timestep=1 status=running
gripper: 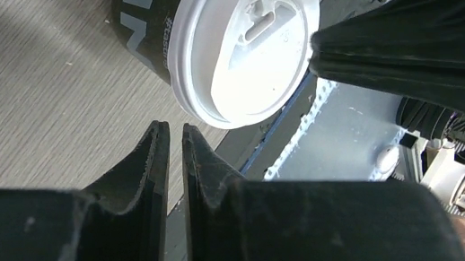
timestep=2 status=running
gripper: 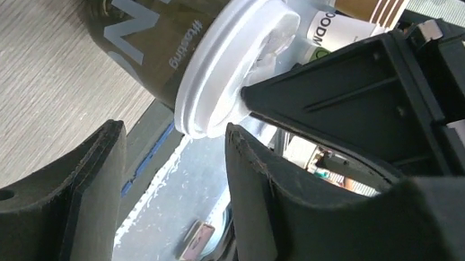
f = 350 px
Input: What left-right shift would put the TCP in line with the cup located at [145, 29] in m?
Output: 0.014 m to the left to line up with the cup located at [145, 29].
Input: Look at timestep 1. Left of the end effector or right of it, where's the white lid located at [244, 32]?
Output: My answer: right.
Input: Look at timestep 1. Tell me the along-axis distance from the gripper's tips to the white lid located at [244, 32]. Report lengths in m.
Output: Estimated 0.032 m.
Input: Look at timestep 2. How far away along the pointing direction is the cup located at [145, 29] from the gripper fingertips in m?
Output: 0.048 m in the pointing direction.
